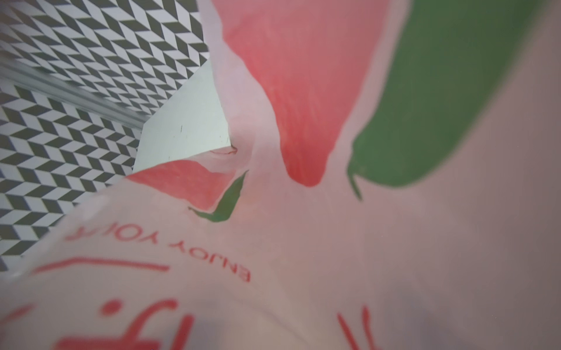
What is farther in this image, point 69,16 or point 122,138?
point 122,138

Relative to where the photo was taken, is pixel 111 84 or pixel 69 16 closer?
pixel 69 16

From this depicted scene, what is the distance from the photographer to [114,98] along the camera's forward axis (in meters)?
0.43

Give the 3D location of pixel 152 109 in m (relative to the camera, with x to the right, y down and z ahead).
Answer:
(-0.324, -0.151, 0.463)

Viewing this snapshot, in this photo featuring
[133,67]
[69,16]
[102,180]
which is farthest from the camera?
[102,180]

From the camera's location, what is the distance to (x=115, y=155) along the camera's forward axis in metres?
0.49

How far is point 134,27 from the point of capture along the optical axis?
0.29 m

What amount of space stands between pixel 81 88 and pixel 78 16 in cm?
19.4

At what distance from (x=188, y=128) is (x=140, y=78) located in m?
0.20

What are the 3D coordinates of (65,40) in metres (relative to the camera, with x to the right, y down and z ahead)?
(-0.353, -0.202, 0.309)

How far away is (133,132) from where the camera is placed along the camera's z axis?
1.682ft

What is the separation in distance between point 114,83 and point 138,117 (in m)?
0.10

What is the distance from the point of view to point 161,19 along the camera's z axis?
0.929 ft

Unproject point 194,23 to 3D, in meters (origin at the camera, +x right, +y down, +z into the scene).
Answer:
(-0.140, -0.213, 0.289)

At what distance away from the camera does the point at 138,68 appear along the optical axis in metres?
0.36

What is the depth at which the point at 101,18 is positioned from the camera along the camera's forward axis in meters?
0.28

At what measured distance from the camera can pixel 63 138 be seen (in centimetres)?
42.7

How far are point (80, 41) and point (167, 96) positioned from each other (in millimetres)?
139

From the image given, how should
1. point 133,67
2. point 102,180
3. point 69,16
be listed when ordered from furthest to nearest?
point 102,180, point 133,67, point 69,16

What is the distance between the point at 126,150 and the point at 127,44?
0.28 meters

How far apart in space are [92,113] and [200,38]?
1.174 feet

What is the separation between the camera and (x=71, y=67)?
0.36 m
